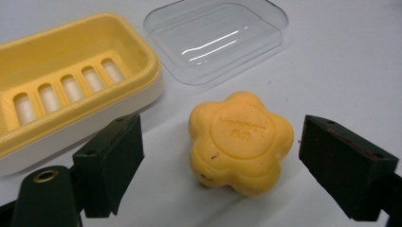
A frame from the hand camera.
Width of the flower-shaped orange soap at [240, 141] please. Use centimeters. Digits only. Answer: 5.8
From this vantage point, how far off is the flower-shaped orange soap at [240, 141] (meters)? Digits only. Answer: 0.111
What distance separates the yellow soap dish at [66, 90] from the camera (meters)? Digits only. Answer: 0.166
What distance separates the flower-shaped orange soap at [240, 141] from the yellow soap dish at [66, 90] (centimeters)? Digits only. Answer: 14.6
